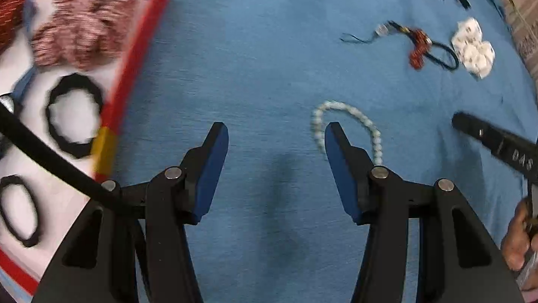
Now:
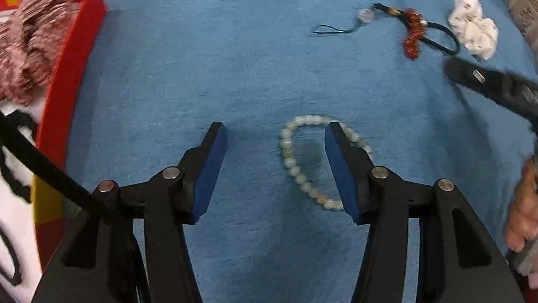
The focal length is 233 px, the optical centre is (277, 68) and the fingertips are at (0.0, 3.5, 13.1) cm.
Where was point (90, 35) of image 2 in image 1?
[156, 19]
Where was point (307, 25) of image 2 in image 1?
[334, 33]
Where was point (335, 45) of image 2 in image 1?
[355, 52]
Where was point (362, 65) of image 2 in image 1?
[376, 71]
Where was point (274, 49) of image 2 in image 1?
[308, 50]
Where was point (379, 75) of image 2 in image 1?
[389, 79]
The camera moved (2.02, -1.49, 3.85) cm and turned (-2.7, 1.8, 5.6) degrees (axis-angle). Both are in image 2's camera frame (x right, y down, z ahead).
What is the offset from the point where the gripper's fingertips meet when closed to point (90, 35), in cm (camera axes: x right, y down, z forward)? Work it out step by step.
Match in image 1: (156, 19)
Lens distortion: too large to triangulate
Depth: about 11.7 cm
Right of the camera: about -12.5 cm
Down from the camera: about -2.2 cm
Offset = (right, down, depth) - fingertips = (-12.5, -2.2, 11.7) - (0.0, 3.5, 13.1) = (-12.5, -5.7, -1.4) cm
Would the fingertips close on that exact spot? no
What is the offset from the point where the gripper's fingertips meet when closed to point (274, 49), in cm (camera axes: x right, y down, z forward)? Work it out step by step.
Match in image 1: (308, 50)
Lens distortion: small
Corrected for the turn = (308, 50) rotated by (2.7, -1.8, -5.6) degrees = (298, 36)
Shift in x = 298 - 274 = 24 px
Pixels from centre = 298 - 277 = 21 px
Depth = (focal length * move right - pixels from centre * move ahead) / shift = (233 * 2.02 - 21 * 3.85) / 24 = (470.66 - 80.85) / 24 = 389.81 / 24 = 16.2 cm
Right of the camera = (x - centre x) * depth / focal length = (274 - 277) * 16.2 / 233 = -0.2 cm
Down from the camera = (y - centre y) * depth / focal length = (49 - 68) * 16.2 / 233 = -1.3 cm
Offset = (right, down, depth) - fingertips = (-0.2, -1.3, 16.2) - (0.0, 3.5, 13.1) = (-0.2, -4.8, 3.1) cm
Would the fingertips close on that exact spot? no
